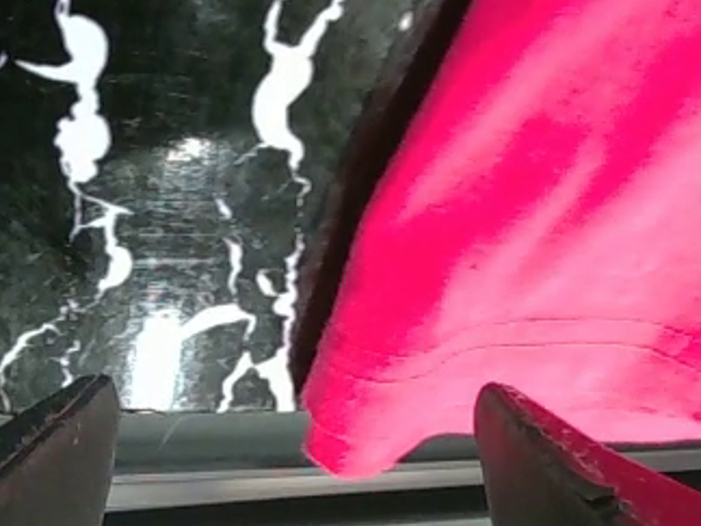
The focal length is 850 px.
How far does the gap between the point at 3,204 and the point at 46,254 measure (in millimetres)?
12

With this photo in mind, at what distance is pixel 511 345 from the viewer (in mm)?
187

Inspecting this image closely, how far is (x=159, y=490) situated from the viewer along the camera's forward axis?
0.196 metres

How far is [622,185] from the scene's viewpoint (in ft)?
0.550

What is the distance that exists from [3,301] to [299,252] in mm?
56

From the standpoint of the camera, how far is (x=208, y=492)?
202 mm

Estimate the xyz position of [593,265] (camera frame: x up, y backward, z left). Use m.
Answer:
(-0.001, -0.179, -0.051)

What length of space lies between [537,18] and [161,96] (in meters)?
0.062

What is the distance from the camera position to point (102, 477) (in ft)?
0.450

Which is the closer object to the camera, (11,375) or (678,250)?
(11,375)

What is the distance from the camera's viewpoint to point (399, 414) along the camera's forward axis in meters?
0.178

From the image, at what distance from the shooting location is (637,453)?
250 millimetres

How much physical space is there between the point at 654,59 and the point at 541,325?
6.1cm

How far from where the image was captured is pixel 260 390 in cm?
18.3

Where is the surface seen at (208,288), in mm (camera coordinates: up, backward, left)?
(-5, -163, 28)

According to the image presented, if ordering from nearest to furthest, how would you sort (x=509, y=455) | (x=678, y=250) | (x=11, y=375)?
(x=509, y=455)
(x=11, y=375)
(x=678, y=250)

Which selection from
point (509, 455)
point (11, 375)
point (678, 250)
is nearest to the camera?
point (509, 455)

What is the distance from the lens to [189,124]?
5.57 inches

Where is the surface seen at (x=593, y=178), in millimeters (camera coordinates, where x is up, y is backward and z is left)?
(16, -165, -46)

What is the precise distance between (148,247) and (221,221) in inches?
0.56

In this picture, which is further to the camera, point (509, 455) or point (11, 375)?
point (11, 375)

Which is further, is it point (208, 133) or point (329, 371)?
point (329, 371)
